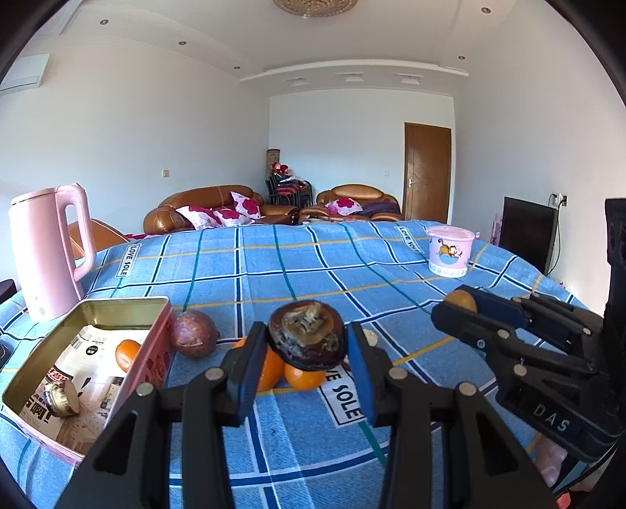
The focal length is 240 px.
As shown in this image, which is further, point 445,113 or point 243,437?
point 445,113

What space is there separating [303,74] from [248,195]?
230.1 cm

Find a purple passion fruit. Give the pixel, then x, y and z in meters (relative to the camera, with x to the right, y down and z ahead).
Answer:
(194, 333), at (-0.101, 0.059, 0.195)

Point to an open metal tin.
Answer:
(156, 352)

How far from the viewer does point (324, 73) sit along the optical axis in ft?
9.723

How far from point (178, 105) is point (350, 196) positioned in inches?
116.16

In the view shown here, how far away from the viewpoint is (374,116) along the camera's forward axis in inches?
140.89

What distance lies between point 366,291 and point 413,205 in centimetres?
416.6

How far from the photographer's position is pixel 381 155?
3.784m

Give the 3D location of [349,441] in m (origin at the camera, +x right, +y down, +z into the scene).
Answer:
(0.030, 0.121, 0.133)

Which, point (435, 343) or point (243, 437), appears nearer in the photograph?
point (243, 437)

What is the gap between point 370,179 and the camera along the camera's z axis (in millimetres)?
3975

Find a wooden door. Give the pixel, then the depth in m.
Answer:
[427, 172], 3.654 m

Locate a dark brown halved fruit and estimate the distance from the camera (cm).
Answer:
(306, 335), 10.5 cm

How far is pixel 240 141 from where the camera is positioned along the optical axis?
137.06 inches

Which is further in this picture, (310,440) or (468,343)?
(310,440)

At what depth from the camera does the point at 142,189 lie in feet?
6.699

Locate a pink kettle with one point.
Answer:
(49, 250)

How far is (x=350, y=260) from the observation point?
1.491 feet

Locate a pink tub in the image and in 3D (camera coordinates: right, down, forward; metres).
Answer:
(450, 250), at (0.267, -0.032, 0.385)

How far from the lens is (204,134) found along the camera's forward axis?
8.876ft

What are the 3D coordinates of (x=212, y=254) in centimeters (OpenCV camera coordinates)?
(-17.5, -2.5, 42.4)

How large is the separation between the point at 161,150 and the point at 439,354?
9.915 ft
